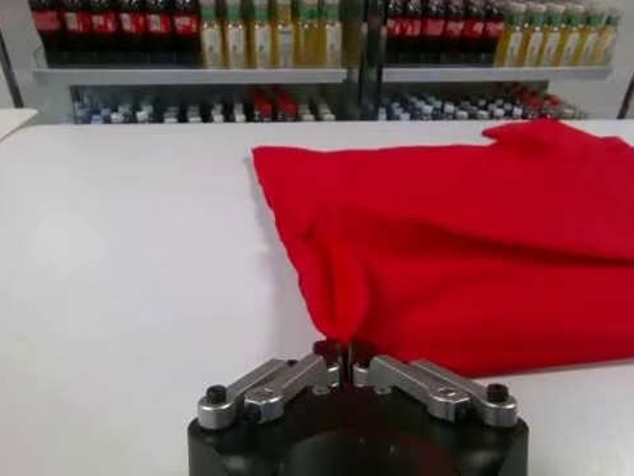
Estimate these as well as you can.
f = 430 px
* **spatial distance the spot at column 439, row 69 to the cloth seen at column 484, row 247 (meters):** 1.202
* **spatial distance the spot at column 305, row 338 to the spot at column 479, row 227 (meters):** 0.179
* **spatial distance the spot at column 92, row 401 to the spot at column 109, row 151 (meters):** 0.347
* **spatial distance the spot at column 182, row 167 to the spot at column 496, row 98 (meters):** 1.535
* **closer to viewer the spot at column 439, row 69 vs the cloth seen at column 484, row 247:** cloth seen at column 484, row 247
